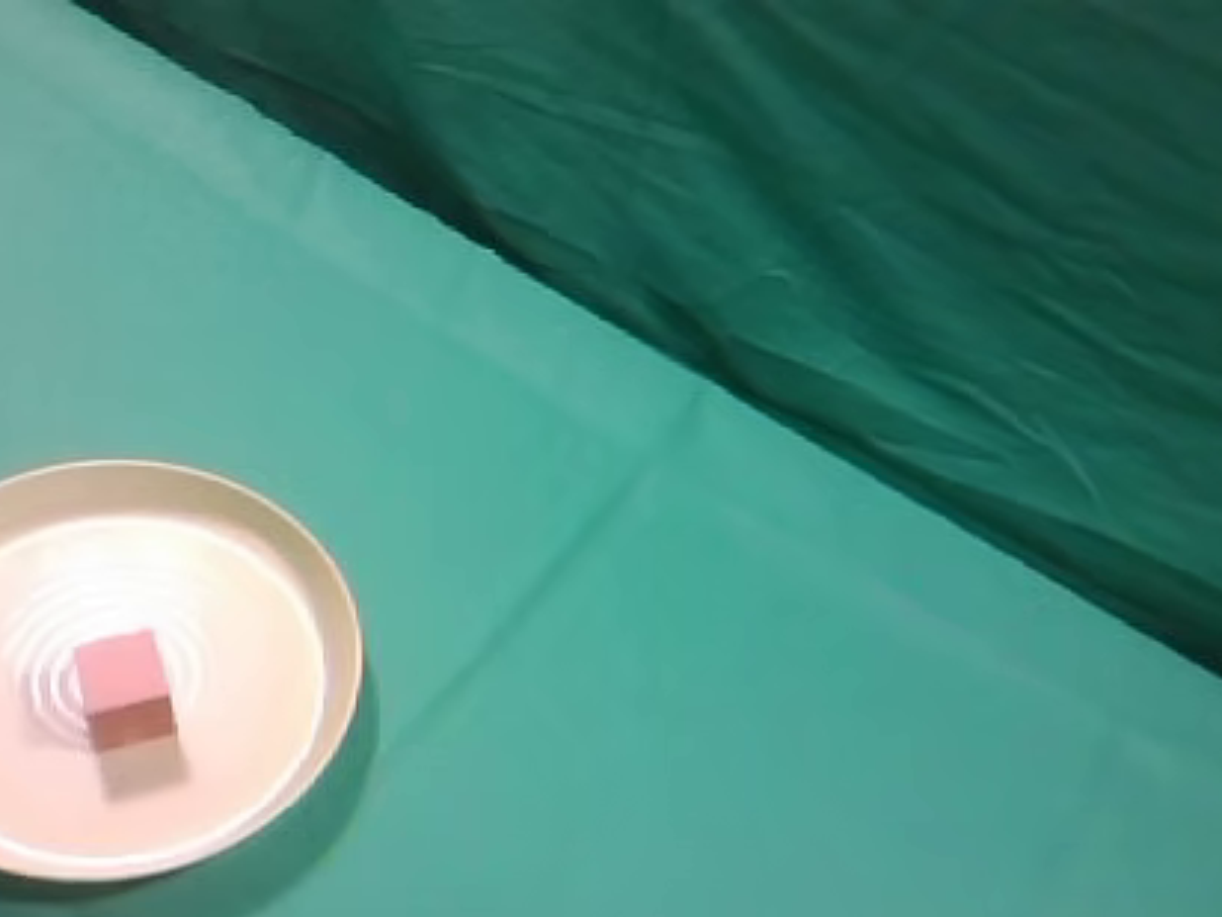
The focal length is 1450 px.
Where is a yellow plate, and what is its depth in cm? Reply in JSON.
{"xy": [63, 556], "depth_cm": 59.1}
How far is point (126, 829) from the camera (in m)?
0.53
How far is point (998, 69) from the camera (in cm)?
54.6
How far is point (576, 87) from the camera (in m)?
0.66
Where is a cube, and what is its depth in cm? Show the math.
Position in the image: (123, 669)
Endpoints: (112, 636), (135, 743)
Size in pixels = sqrt((135 - 112)^2 + (743 - 636)^2) = 109 px
Actual size: about 4.1 cm
Distance from the camera = focal length * actual size / size in pixels = 1450 * 4.1 / 109 = 54.5 cm
